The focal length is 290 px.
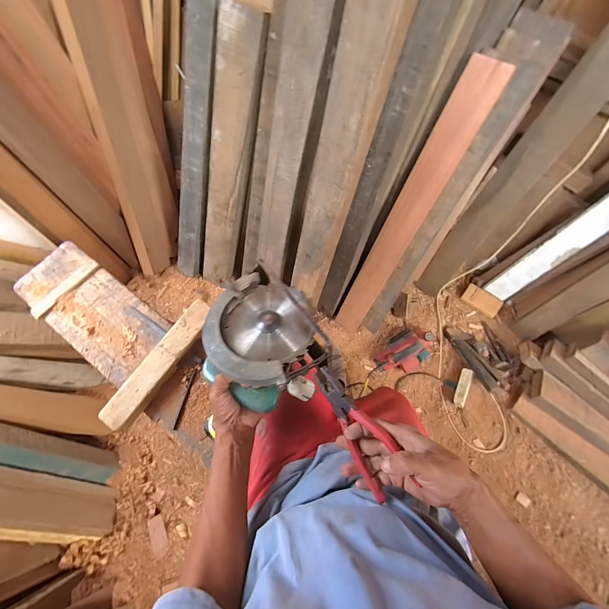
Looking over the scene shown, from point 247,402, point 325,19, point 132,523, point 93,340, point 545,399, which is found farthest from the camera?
point 545,399

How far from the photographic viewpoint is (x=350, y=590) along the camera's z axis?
0.889ft

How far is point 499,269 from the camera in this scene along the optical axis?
1.397 meters

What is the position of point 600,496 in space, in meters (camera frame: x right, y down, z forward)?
(1.164, 0.756, 1.154)

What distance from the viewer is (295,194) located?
3.082ft

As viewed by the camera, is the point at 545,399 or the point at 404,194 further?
the point at 545,399

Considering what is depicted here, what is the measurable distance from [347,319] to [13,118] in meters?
1.312

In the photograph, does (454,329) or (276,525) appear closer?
(276,525)

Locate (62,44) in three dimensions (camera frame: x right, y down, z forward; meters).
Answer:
(-0.799, -0.860, 0.969)

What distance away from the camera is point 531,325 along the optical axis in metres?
1.366

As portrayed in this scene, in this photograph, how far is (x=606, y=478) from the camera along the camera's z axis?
1.142 meters

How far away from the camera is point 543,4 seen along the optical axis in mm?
862

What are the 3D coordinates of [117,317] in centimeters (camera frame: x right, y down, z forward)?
(-48.2, 3.4, 75.6)

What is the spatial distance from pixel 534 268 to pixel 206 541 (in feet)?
4.972

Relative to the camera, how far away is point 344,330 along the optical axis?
136.3 centimetres

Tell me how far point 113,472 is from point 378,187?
1185 mm

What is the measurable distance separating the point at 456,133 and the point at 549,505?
139.2 cm

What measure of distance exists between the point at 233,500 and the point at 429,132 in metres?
0.996

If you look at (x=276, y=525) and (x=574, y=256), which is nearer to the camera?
(x=276, y=525)

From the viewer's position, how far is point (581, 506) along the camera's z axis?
114.9 centimetres

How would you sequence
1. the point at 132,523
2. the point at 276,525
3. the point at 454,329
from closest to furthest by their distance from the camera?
the point at 276,525, the point at 132,523, the point at 454,329

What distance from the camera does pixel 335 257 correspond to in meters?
1.118

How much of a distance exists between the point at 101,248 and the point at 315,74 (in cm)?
103.4
